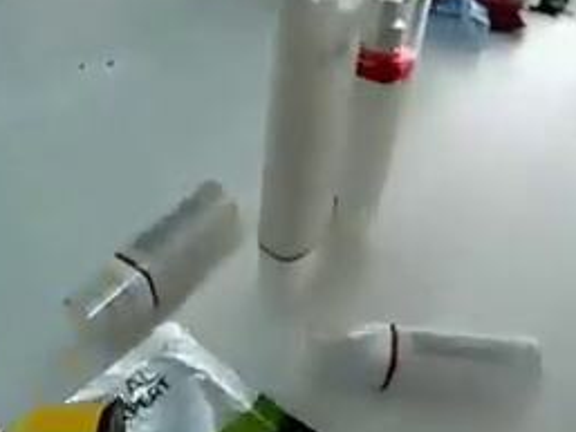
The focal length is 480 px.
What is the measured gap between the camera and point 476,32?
678 millimetres

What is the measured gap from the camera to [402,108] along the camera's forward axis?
9.75 inches

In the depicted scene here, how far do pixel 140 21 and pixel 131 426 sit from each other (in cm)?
58.0

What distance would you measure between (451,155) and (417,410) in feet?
0.866

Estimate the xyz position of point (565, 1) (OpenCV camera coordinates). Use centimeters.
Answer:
(89.0, -70.4, 123.6)

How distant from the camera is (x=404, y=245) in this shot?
0.314m

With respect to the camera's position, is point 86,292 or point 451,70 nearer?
point 86,292

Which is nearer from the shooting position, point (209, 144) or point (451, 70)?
point (209, 144)

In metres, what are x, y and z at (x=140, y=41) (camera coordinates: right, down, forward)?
(-0.193, -0.219, 0.556)

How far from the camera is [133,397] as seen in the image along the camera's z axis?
0.207 m

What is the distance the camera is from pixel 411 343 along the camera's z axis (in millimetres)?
216

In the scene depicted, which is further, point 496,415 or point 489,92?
point 489,92

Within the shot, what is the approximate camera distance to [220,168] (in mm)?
360

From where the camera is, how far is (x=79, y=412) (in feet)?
0.318

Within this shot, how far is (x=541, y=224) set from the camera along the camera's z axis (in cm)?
34.6

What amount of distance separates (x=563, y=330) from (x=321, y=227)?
173 mm

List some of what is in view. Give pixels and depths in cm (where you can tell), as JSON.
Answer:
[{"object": "tall white tube", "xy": [303, 110], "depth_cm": 19.3}, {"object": "small clear-capped bottle", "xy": [155, 258]}, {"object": "red collar", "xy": [384, 66], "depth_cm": 22.5}, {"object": "dark band", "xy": [393, 357]}]
